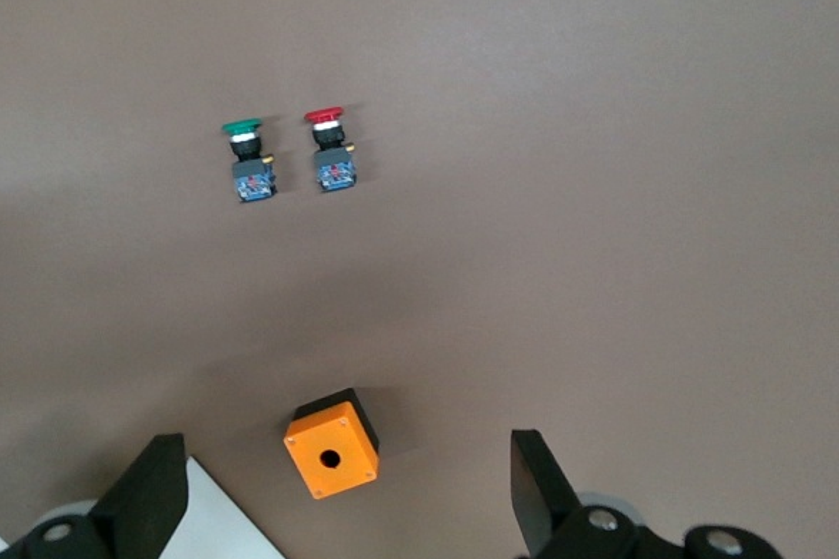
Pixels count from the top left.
pointing line of jaws within 0.05 m of the red-capped button at x=333, y=151
Format: JSON
Answer: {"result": false}
Depth reading at the green-capped button at x=250, y=159 in m? Format: JSON
Answer: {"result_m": 0.548}
Q: lateral offset of the green-capped button at x=250, y=159 from the end effector's fingertips. I need it in m. Format: JSON Positive means right.
Answer: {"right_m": -0.120}
If you want to line up with the orange box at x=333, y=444, is it a left or a right move? Format: JSON
Answer: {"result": "left"}
Determine if the end effector, advanced 0.72 m along its pointing direction, would still be short of the orange box. Format: JSON
Answer: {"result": false}
How far do you have to raise or lower the gripper, in its own frame, to point straight at the green-capped button at x=250, y=159 in m? Format: JSON Positive means up.
Answer: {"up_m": 0.095}
Ignoring left-right and up-down, how far ahead of the fingers along the tool axis is the red-capped button at x=333, y=151 in m? Format: JSON
Answer: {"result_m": 0.382}
